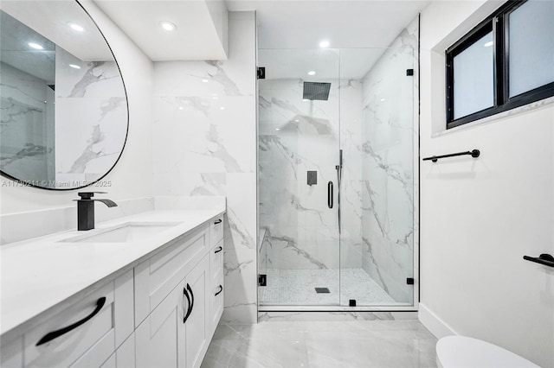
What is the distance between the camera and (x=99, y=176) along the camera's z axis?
4.83ft

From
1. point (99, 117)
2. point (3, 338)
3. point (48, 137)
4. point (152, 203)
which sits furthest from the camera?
point (152, 203)

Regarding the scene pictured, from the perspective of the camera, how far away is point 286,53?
2271mm

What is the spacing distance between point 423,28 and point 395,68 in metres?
0.35

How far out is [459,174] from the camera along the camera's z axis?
164 cm

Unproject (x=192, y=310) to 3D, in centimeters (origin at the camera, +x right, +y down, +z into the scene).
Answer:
(-42, 63, 127)

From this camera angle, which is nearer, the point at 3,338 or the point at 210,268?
the point at 3,338

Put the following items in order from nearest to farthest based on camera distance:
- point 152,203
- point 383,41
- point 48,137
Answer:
point 48,137
point 152,203
point 383,41

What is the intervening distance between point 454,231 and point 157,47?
2.43 meters

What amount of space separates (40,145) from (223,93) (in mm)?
1251

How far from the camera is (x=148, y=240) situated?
95 centimetres

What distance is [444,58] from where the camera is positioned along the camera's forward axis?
1933 millimetres

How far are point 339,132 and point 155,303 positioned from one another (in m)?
1.98

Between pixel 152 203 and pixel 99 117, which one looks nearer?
pixel 99 117

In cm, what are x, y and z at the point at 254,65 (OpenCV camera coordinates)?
(-18, -95, 205)

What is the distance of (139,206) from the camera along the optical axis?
185 centimetres

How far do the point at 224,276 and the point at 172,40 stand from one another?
5.89 feet

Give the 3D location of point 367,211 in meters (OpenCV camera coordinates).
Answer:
(0.87, 0.26, 2.46)

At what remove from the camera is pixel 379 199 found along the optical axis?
2.42 m

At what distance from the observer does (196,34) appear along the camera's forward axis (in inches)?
66.9

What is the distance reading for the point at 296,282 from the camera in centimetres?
238

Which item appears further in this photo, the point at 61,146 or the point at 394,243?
the point at 394,243

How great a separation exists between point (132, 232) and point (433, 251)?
2073mm
